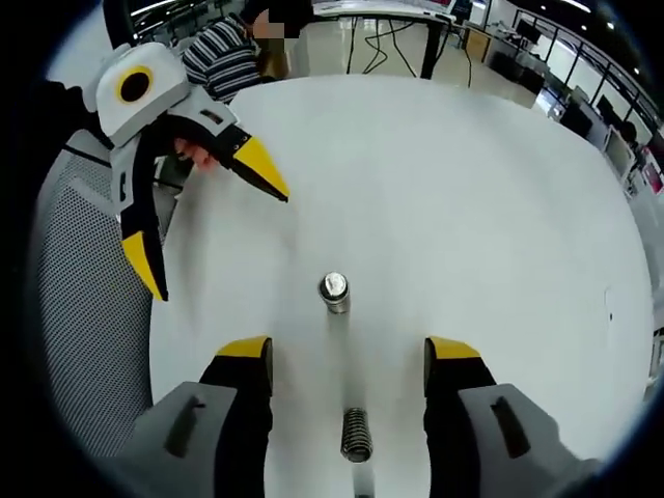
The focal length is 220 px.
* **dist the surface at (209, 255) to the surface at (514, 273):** 28.0cm.
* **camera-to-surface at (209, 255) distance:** 17.4cm.
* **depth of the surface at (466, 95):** 29.6cm.
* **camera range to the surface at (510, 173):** 20.8cm.
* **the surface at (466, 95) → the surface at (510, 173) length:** 21.4cm.
